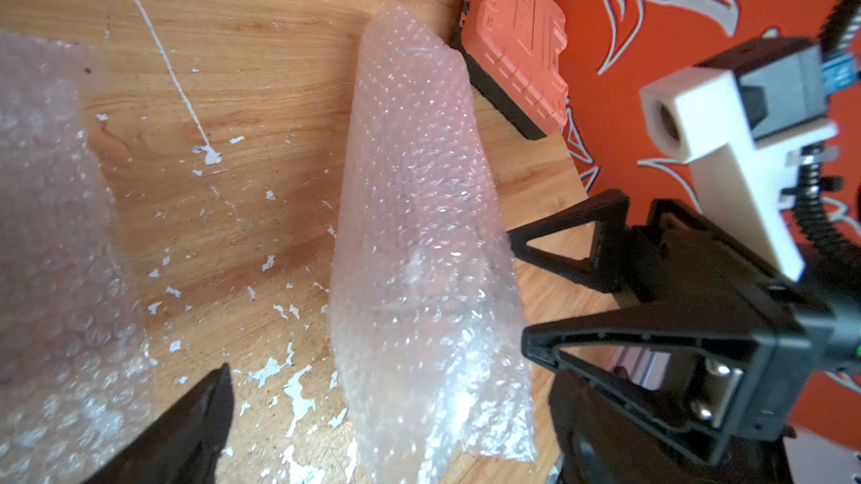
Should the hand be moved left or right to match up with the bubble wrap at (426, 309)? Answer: right
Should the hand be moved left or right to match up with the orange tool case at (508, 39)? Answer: right
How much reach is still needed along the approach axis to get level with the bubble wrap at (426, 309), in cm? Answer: about 5.2 centimeters
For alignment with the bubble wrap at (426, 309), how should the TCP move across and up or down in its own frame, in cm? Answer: 1.5 centimeters right, 2.3 centimeters down
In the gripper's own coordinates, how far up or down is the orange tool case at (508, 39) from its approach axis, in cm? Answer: 6.8 centimeters up
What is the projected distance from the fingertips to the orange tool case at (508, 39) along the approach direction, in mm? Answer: about 390 millimeters
